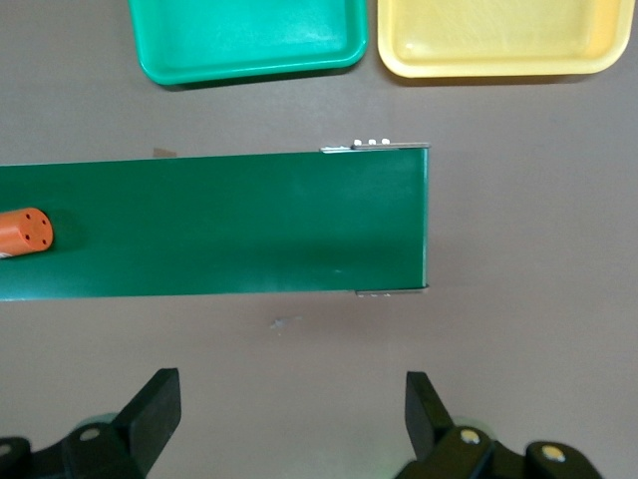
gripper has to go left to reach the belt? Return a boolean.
True
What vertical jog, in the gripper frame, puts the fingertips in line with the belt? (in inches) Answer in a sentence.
The TCP, moving up or down in the tool frame to center on the belt, needs to go 2 in up.
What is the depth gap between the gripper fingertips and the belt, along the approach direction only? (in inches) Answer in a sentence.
The forward distance from the fingertips along the gripper's pointing direction to the belt is 10 in.
